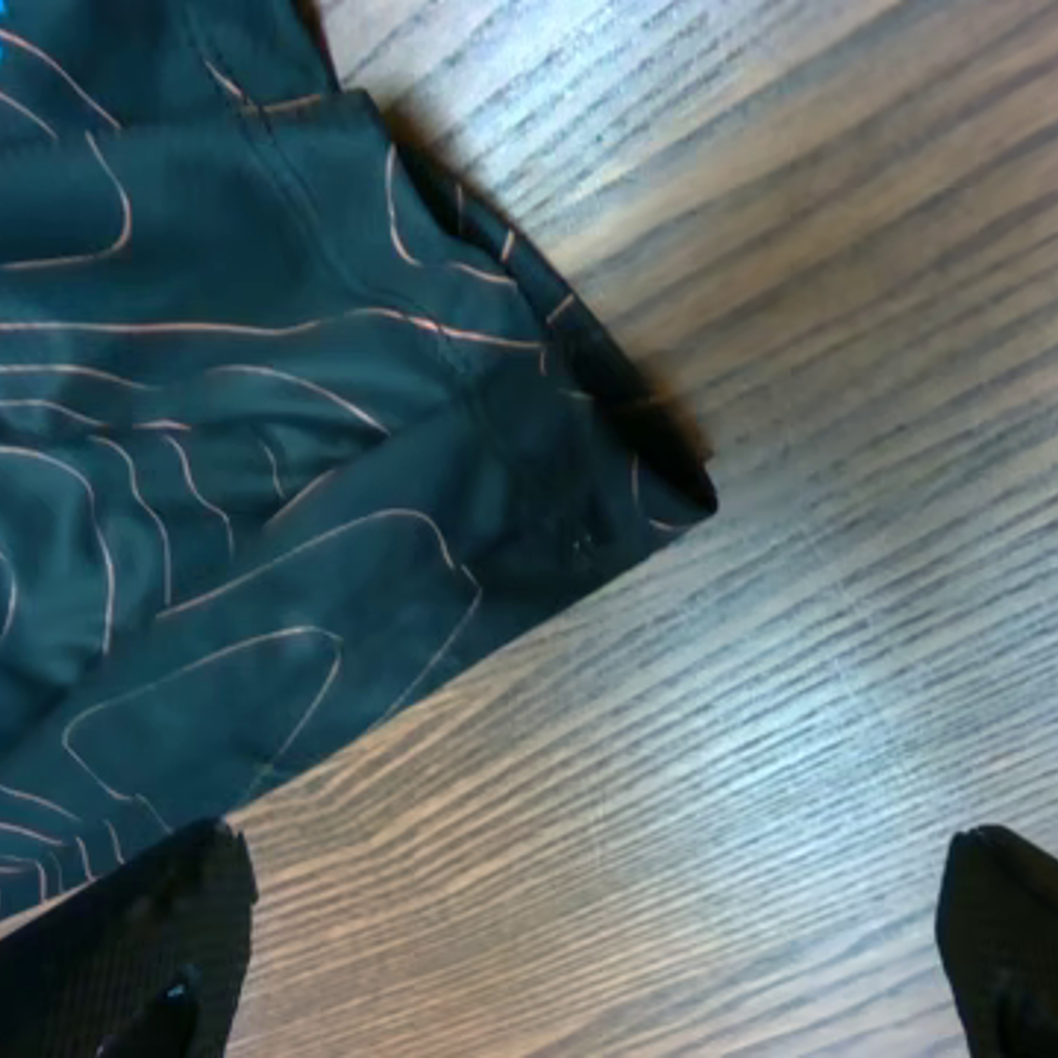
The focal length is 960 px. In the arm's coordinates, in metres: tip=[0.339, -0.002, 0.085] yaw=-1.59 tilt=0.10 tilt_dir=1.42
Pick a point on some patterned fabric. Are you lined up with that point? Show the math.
Patterned fabric: at (168, 436)
Spot straight below the gripper: (642, 550)
Error right in the image ≈ -0.090 m
Error up in the image ≈ 0.013 m
Image right, in the arm's axes = (cos(yaw), sin(yaw)) = (cos(-1.59), sin(-1.59)) = (-0.019, -1.000)
Image up, in the arm's axes = (-sin(yaw), cos(yaw)) = (1.000, -0.019)
Move = error right × image right + error up × image up = -0.090 × (-0.019, -1.000) + 0.013 × (1.000, -0.019) = (0.015, 0.090) m
Target = tip + move = (0.339, -0.002) + (0.015, 0.090) = (0.354, 0.088) m
Distance to move = √(0.015² + 0.090²) = 0.091 m
Lined up (within 0.02 m)? 0.091 ≥ 0.02, so no
